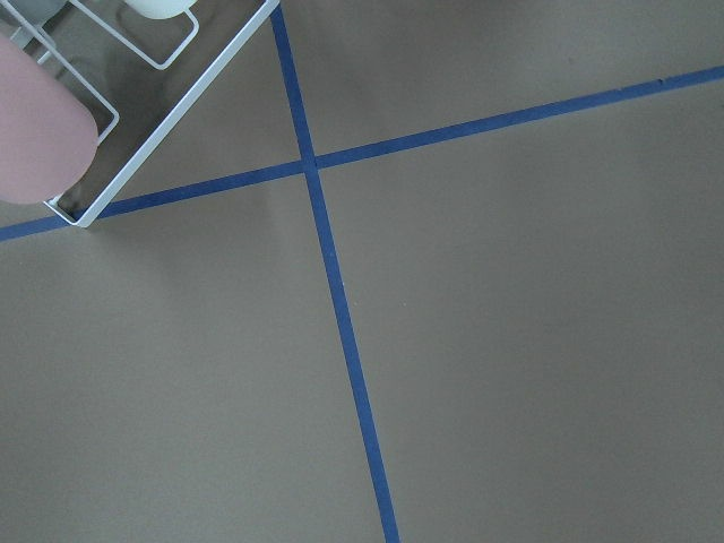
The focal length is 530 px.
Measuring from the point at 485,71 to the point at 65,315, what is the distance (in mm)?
362

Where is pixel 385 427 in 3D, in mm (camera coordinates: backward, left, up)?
(-382, -16, -111)

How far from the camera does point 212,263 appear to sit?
1.279 feet

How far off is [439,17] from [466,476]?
34.2 cm

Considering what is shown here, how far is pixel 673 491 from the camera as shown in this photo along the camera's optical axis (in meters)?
0.377

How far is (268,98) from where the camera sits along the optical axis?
39.7 centimetres

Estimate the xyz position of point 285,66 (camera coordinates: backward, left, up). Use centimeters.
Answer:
(-39.8, 5.8, 15.8)

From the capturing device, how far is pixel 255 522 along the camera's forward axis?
1.241 ft

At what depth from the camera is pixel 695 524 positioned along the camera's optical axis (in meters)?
0.376

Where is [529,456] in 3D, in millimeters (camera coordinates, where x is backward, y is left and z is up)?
(-380, -121, -131)

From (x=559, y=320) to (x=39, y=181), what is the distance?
35.6 centimetres

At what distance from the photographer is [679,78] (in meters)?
0.395

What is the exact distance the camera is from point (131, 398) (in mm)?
384

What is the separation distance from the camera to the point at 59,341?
15.23 inches

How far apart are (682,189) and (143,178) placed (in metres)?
0.402

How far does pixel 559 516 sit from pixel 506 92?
313 millimetres

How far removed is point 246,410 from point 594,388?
0.254 metres

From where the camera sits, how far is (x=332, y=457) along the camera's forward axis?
381mm
